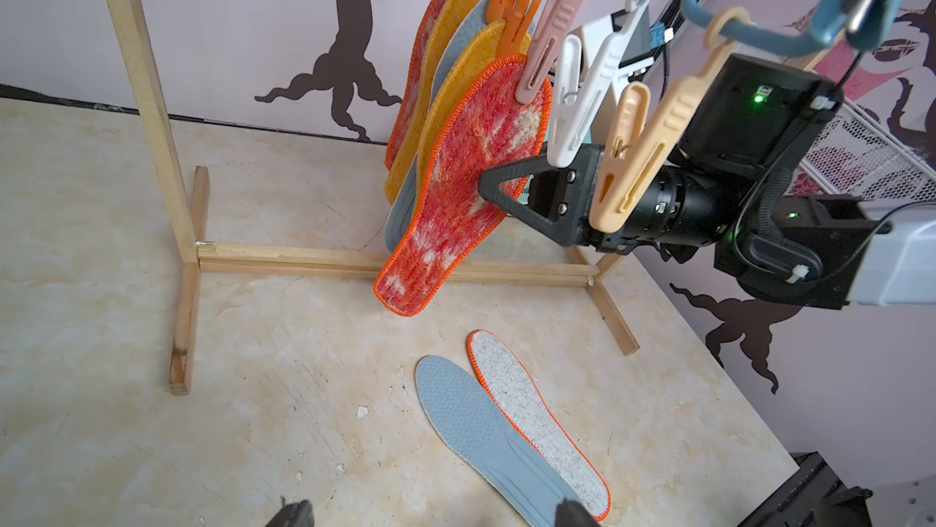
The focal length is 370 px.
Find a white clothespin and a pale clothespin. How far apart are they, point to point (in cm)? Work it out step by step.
White clothespin: at (574, 106), depth ~ 21.7 cm
Pale clothespin: at (637, 147), depth ~ 21.6 cm
Gap in the image plane ~ 4.3 cm
Depth gap = 21.7 - 21.6 = 0.1 cm
Total distance = sqrt(gap in the image plane**2 + depth gap**2) = sqrt(4.3**2 + 0.1**2) = 4.3 cm
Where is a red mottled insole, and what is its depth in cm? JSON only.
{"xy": [494, 131], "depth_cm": 25.9}
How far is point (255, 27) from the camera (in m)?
0.500
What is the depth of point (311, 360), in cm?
38.6
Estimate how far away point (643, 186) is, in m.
0.227
